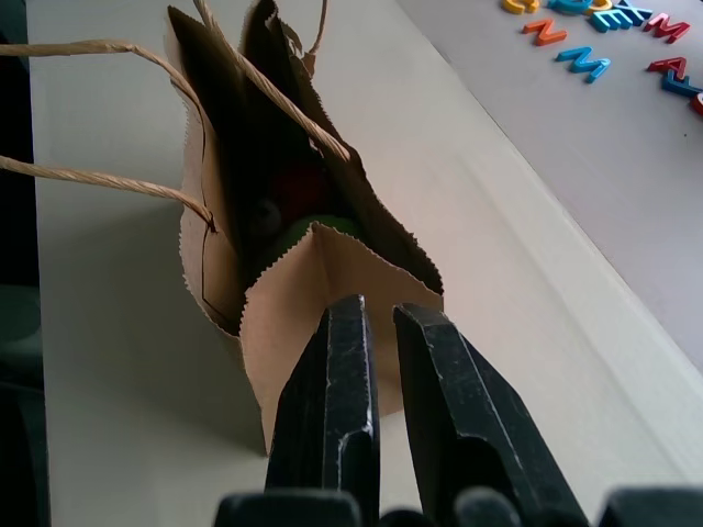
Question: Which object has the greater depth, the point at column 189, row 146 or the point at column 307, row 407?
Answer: The point at column 189, row 146.

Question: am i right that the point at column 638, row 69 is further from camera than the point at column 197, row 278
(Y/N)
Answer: Y.

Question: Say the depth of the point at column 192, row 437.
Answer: 206 millimetres.

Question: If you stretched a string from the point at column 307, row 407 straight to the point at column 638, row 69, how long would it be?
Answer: 460 millimetres.

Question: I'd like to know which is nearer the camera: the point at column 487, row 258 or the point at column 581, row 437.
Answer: The point at column 581, row 437.

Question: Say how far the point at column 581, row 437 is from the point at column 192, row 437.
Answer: 196 millimetres.

